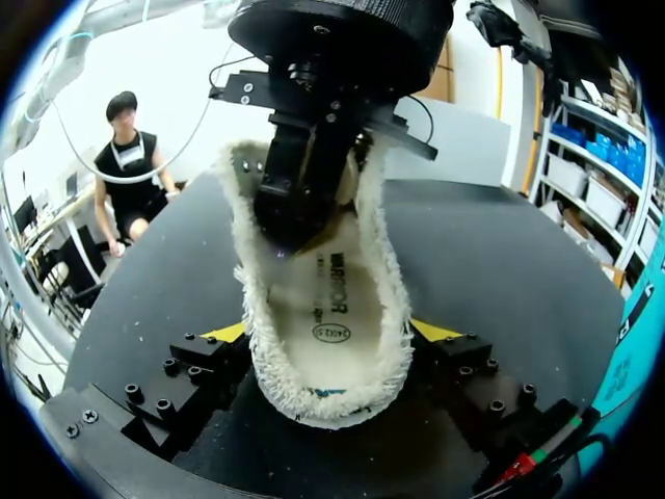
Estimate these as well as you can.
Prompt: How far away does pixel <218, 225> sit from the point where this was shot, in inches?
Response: 9.0 in

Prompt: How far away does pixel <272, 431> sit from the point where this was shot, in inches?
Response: 2.9 in

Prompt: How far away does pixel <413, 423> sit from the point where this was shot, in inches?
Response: 3.0 in

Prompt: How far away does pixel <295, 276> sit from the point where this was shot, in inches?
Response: 5.0 in

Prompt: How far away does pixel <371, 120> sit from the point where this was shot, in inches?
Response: 3.9 in

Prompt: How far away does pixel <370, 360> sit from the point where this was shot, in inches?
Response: 3.2 in

